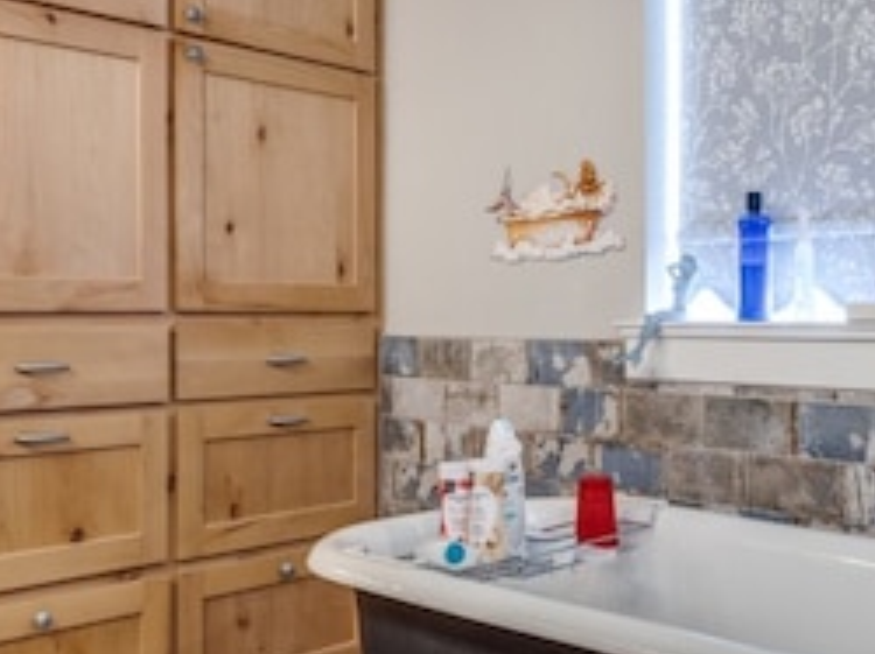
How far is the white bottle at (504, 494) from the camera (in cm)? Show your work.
Edge pixels: (501, 416), (501, 556)
Real size ~ 24.1 cm
Apparent size = 556 - 416 = 140 px
Focal length ~ 1060 px
Depth = focal length * real size / apparent size = 1060 * 24.1 / 140 = 182.5 cm
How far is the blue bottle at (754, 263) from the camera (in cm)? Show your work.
Edge pixels: (754, 190), (754, 322)
Real size ~ 26.5 cm
Apparent size = 322 - 190 = 132 px
Depth = focal length * real size / apparent size = 1060 * 26.5 / 132 = 212.8 cm
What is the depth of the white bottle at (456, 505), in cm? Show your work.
Edge pixels: (456, 459), (456, 540)
Real size ~ 13.7 cm
Apparent size = 540 - 459 = 81 px
Depth = focal length * real size / apparent size = 1060 * 13.7 / 81 = 179.3 cm
